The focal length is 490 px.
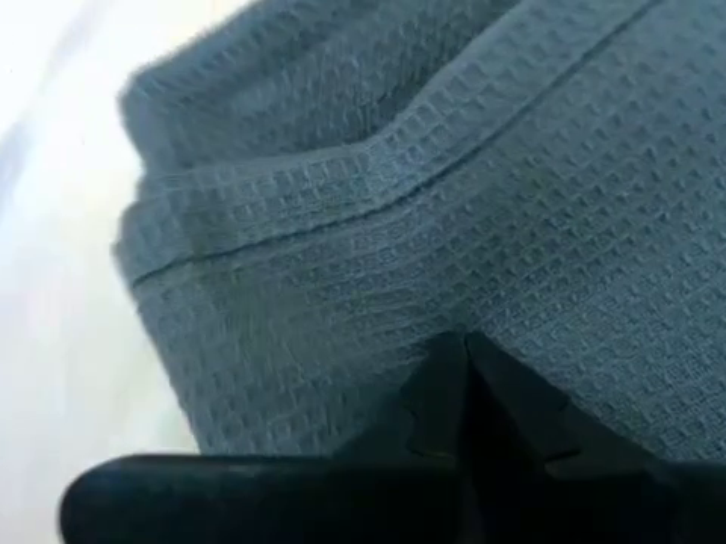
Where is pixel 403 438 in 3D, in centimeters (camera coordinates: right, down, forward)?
(0.5, 2.1, 6.1)

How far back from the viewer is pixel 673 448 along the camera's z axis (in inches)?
3.65

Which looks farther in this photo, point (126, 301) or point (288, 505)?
point (126, 301)

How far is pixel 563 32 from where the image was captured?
0.10 meters

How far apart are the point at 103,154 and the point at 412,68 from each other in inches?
3.03

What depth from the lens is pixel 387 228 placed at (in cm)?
10.6

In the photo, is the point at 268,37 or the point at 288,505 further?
the point at 268,37

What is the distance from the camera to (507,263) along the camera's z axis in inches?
4.05

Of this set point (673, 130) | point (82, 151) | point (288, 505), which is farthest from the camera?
point (82, 151)

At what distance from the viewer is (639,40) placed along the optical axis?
3.90 inches

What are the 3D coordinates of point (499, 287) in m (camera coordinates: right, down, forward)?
(0.030, 0.003, 0.104)

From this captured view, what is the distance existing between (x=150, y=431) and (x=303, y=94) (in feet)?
0.26

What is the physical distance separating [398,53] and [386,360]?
0.223ft

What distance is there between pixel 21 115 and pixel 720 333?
17.0cm

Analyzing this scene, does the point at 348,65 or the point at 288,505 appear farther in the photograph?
the point at 348,65

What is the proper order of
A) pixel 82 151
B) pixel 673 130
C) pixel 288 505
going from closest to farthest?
1. pixel 288 505
2. pixel 673 130
3. pixel 82 151

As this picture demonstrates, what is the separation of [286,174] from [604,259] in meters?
0.07

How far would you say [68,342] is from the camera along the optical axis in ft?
0.37

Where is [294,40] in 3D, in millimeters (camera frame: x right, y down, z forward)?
(-15, -50, 108)

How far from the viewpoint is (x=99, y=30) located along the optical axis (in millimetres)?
132

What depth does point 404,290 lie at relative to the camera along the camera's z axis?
0.11 m

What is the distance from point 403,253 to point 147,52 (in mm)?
84

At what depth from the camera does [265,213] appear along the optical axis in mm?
107
